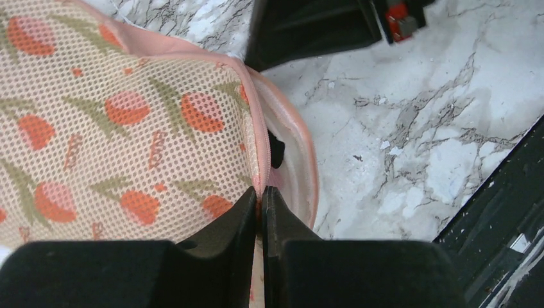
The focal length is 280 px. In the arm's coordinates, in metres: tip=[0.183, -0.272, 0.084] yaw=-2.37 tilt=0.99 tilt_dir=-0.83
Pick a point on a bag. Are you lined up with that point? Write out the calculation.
Bag: pixel (138, 113)
Going straight down, the gripper lands at: (260, 191)
Error right in the image ~ -0.072 m
Error up in the image ~ 0.045 m
Image right, in the arm's axes = (cos(yaw), sin(yaw)) = (cos(-2.37), sin(-2.37)) = (-0.717, -0.697)
Image up, in the arm's axes = (-sin(yaw), cos(yaw)) = (0.697, -0.717)
Move = error right * image right + error up * image up = -0.072 * (-0.717, -0.697) + 0.045 * (0.697, -0.717) = (0.083, 0.018) m
Target = tip + move = (0.183, -0.272) + (0.083, 0.018) = (0.266, -0.254) m
Distance to move = sqrt(0.083**2 + 0.018**2) = 0.085 m
Lined up (within 0.02 m)? 0.085 >= 0.02, so no
